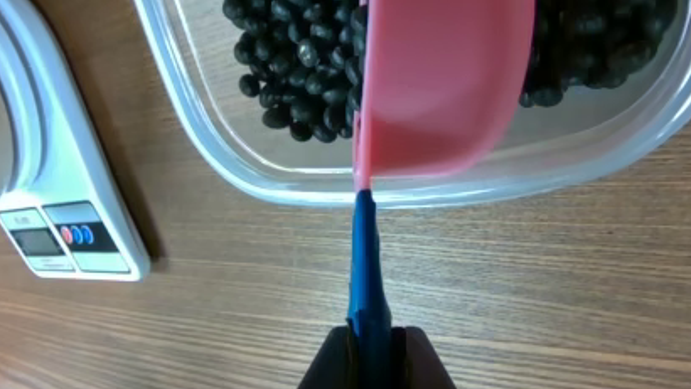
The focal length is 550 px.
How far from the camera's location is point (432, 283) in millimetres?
250

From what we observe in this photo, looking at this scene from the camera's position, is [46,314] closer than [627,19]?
No

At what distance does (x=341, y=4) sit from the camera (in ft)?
0.564

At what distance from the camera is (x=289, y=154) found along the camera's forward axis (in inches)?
7.34

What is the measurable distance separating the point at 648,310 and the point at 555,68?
0.110 m

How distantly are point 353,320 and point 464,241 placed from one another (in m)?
0.150

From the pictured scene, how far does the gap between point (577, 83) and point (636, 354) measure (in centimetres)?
12.3

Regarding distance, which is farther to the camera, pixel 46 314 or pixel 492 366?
pixel 46 314

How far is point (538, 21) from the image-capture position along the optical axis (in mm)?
142

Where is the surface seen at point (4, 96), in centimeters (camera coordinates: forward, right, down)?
(31.8, -19.4, -5.6)

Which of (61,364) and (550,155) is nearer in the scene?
(550,155)

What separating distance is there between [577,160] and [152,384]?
421mm

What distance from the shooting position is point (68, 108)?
0.329 metres

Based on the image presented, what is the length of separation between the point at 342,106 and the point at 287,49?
2.8cm

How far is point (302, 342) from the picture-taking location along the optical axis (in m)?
0.321

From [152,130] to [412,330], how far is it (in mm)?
267

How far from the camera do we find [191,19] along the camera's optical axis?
0.593 ft

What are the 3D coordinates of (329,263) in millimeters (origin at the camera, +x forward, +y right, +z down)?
(283, -8, 35)

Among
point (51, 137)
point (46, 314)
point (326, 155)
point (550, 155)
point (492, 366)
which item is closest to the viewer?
point (550, 155)

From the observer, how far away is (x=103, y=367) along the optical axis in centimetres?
49.3

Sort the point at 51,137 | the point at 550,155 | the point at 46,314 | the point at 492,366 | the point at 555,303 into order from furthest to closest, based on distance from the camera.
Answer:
the point at 46,314 → the point at 51,137 → the point at 492,366 → the point at 555,303 → the point at 550,155

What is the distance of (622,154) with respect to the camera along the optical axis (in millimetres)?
110

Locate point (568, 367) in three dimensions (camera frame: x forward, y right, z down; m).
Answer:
(0.228, 0.094, 0.072)
